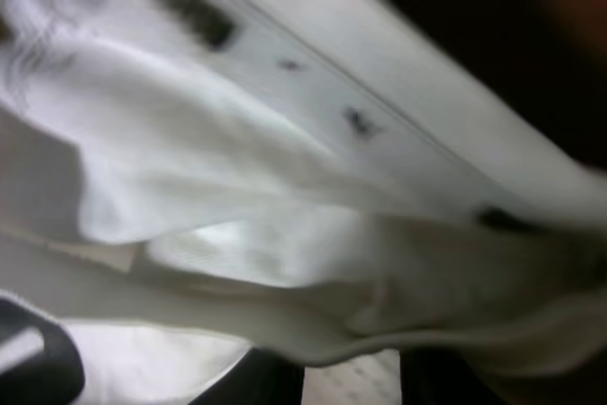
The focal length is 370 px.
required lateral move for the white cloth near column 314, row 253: left
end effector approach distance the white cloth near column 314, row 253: 2 centimetres
